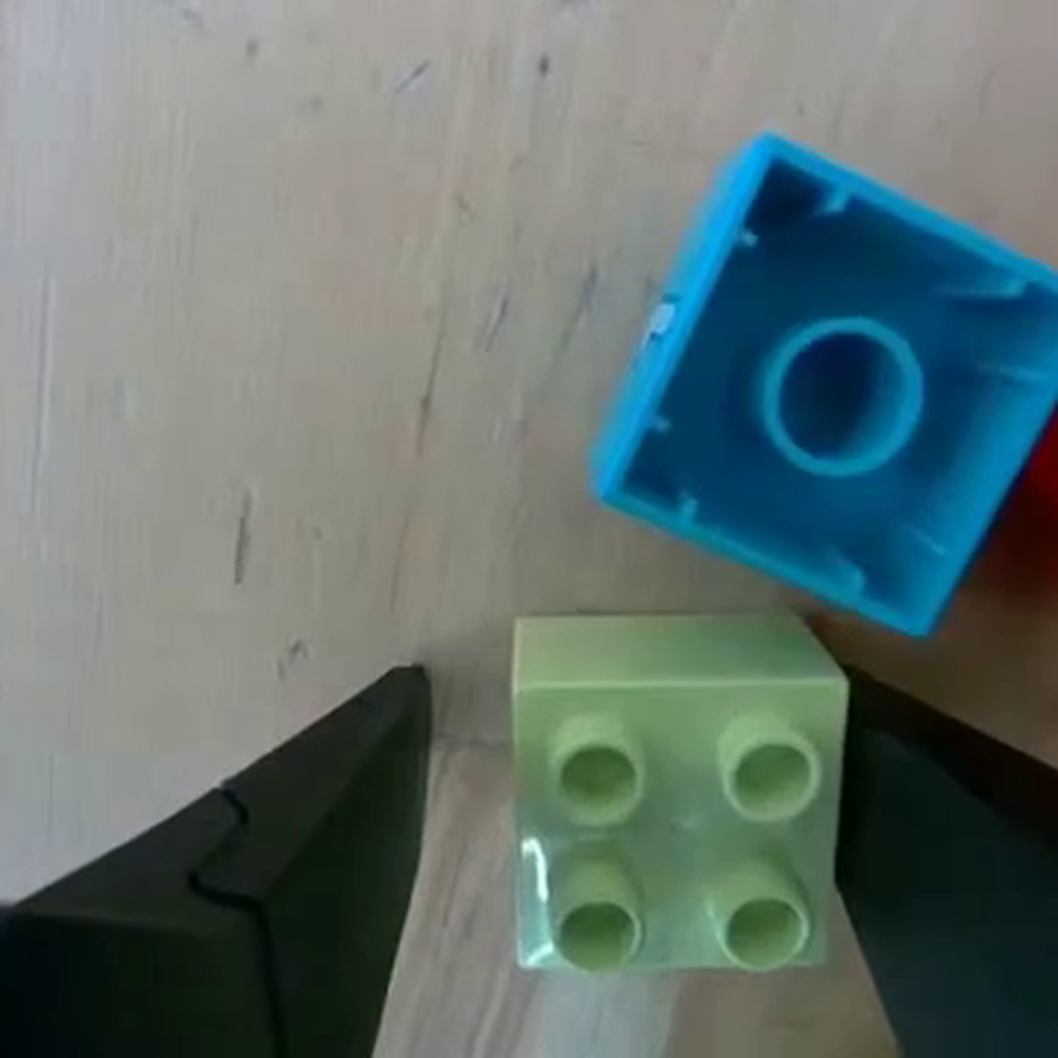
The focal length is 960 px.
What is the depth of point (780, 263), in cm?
7.4
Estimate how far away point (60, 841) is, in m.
0.109
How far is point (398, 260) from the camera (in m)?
0.093
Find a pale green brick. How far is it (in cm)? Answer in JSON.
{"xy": [677, 827], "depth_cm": 8.8}
